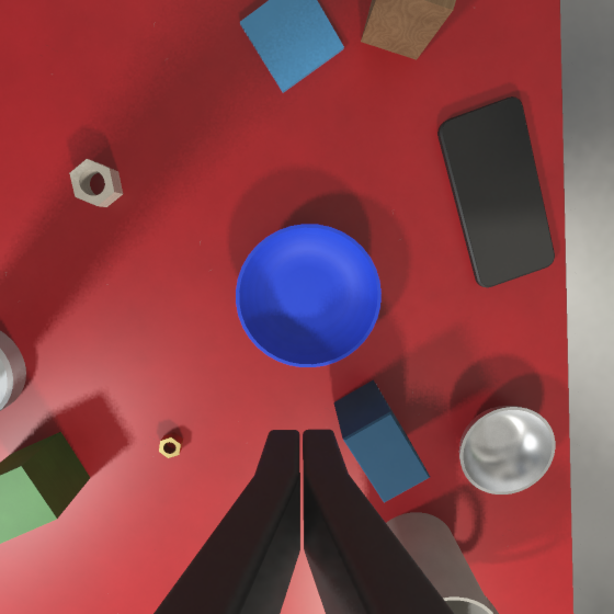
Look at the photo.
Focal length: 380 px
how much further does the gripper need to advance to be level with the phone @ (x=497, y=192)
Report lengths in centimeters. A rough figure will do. 25 cm
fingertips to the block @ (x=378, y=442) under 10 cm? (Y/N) N
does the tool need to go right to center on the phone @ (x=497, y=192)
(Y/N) Y
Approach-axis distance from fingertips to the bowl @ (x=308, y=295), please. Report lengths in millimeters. 246 mm
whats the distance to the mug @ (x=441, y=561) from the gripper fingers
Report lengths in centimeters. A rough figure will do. 32 cm
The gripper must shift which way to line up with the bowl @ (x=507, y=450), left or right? right
